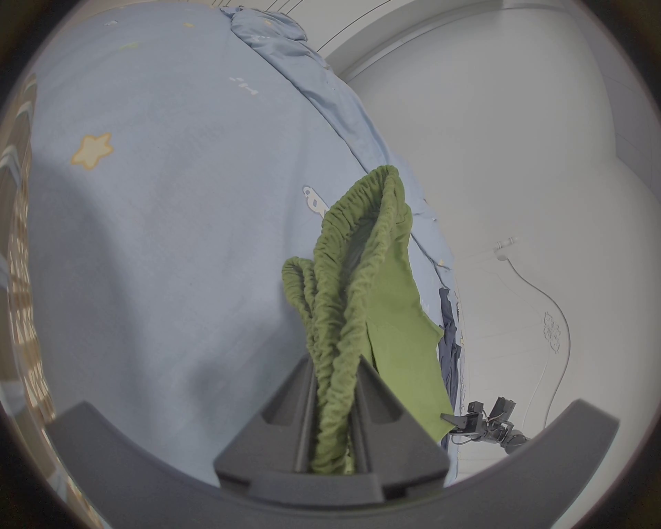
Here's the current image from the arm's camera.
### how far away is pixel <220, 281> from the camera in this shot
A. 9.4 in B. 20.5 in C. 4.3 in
C.

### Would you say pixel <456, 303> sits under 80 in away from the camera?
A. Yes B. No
A.

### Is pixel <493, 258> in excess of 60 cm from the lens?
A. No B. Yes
B.

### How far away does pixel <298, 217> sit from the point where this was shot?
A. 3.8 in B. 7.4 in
B.

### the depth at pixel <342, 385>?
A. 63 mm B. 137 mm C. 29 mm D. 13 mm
A.

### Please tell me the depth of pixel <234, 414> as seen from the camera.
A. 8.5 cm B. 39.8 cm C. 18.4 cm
A.

